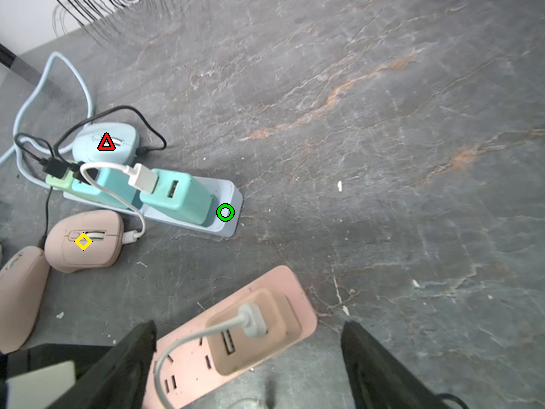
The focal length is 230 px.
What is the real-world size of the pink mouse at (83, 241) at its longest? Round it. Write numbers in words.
Nine centimetres
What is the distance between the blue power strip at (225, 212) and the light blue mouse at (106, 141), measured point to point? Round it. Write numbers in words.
Nineteen centimetres
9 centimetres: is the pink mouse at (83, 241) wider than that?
No
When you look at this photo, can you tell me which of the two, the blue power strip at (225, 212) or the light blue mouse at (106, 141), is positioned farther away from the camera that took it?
The light blue mouse
